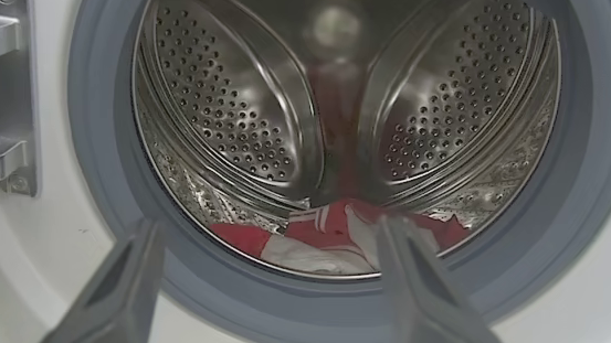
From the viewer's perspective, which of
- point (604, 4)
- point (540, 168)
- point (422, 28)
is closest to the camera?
point (604, 4)

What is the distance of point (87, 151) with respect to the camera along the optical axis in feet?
1.158

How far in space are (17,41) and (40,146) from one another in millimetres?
71

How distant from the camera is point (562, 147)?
1.200 feet

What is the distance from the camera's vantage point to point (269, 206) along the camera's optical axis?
786mm

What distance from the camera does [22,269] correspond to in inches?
15.18

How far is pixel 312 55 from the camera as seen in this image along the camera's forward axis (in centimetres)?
70.9

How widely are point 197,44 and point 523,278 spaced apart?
51.5cm

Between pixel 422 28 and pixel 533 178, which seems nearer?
pixel 533 178

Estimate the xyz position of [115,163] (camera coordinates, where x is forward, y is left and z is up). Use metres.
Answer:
(0.358, 0.127, 0.005)

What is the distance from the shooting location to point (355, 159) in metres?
0.770

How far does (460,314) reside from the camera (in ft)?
0.260

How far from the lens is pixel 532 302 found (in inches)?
15.13

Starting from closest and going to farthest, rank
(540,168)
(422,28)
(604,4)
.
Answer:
(604,4) → (540,168) → (422,28)

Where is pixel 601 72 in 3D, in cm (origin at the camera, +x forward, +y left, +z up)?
(31.3, -16.4, 5.5)

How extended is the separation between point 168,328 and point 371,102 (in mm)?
434

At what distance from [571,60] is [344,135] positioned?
0.427 meters

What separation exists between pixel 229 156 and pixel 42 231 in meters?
0.413

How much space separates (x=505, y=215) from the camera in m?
0.412

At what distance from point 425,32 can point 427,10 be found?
2.8cm

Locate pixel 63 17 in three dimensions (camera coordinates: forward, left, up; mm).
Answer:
(321, 143, 91)

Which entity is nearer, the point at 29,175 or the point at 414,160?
the point at 29,175
